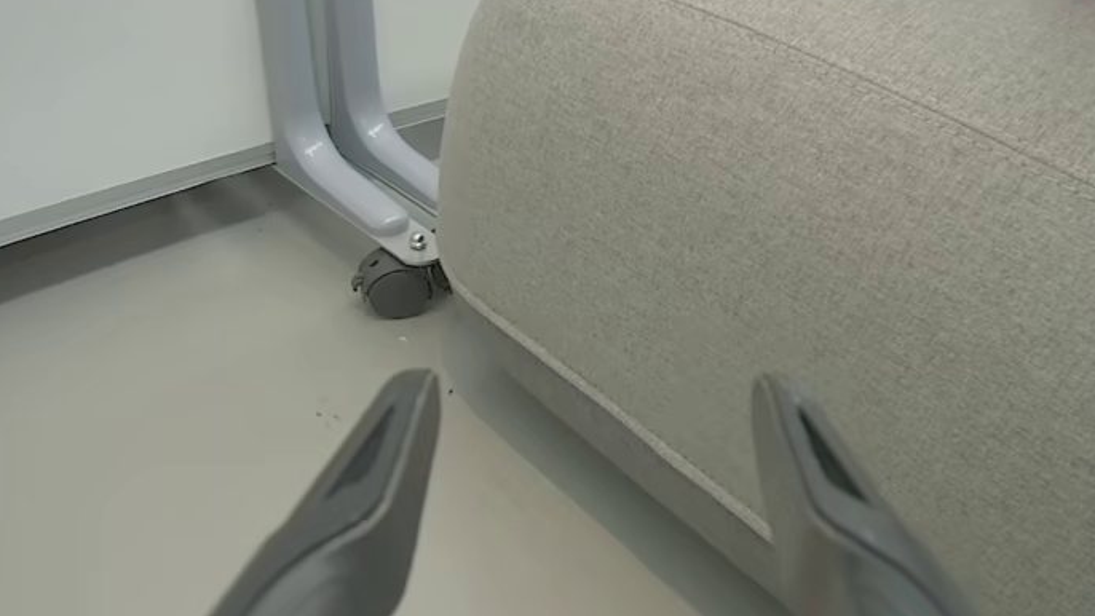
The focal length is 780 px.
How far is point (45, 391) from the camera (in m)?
0.534
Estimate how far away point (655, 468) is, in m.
0.447
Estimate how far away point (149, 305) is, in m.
0.611
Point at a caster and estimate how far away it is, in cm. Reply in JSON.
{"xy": [391, 280], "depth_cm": 62.8}
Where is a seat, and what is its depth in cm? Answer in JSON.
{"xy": [985, 283], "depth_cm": 28.2}
